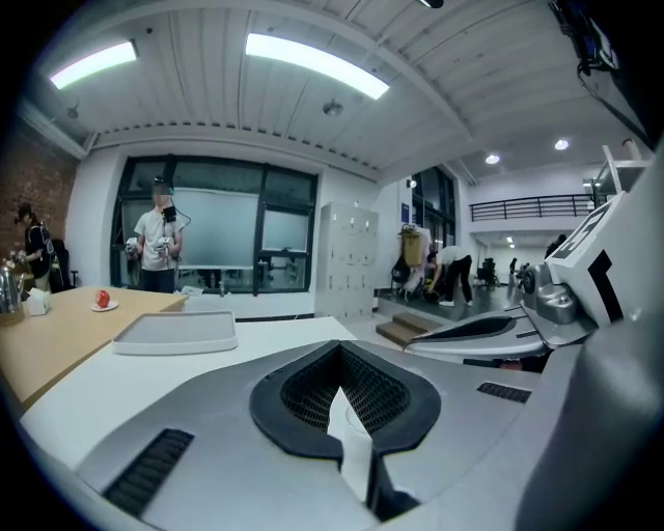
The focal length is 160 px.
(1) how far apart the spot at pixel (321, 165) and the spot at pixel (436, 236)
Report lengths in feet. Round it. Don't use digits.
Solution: Fourteen feet.
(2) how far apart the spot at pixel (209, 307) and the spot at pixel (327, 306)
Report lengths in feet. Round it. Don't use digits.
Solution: Five feet.
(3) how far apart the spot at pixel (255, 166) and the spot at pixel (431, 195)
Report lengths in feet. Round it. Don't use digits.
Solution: Seventeen feet.
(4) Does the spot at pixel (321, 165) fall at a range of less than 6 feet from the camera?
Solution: No.
